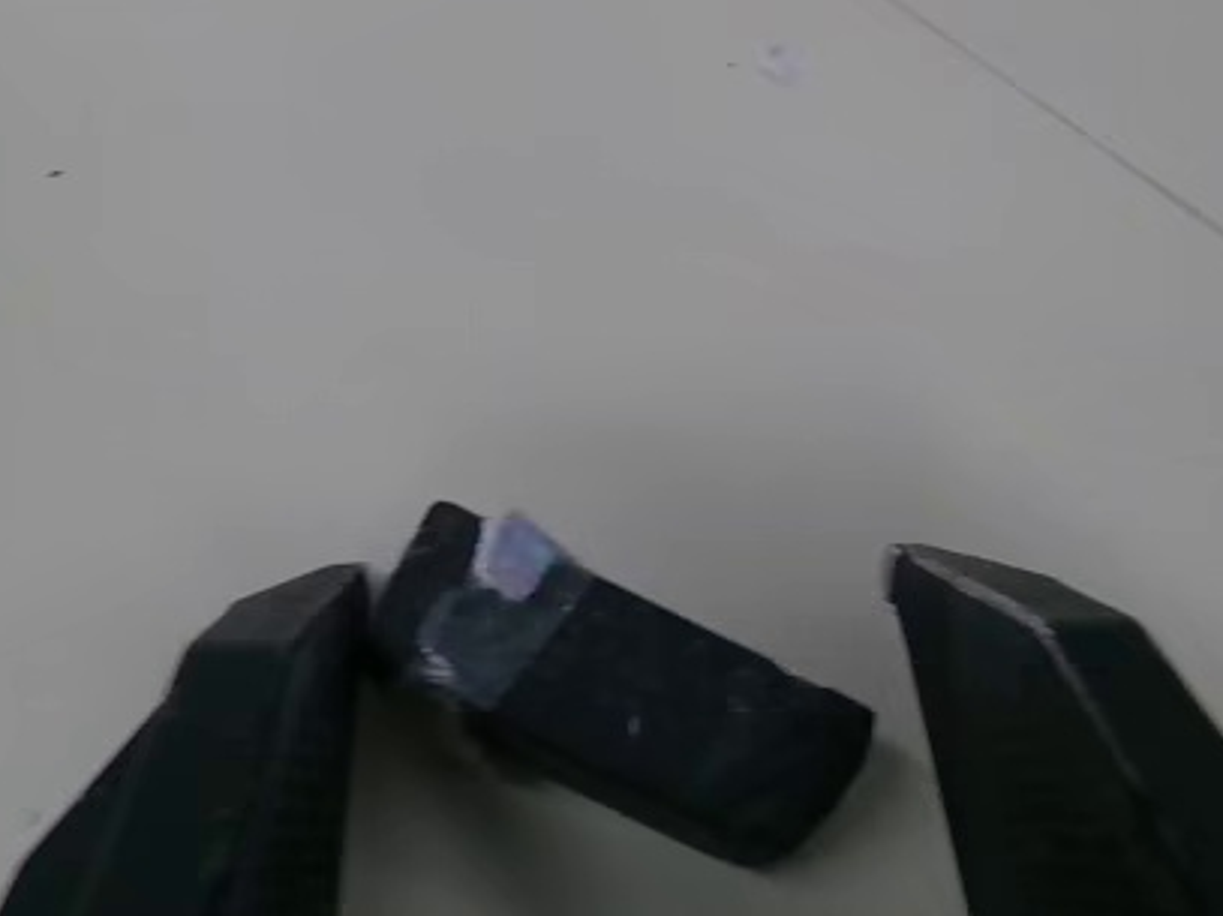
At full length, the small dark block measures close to 4 cm.
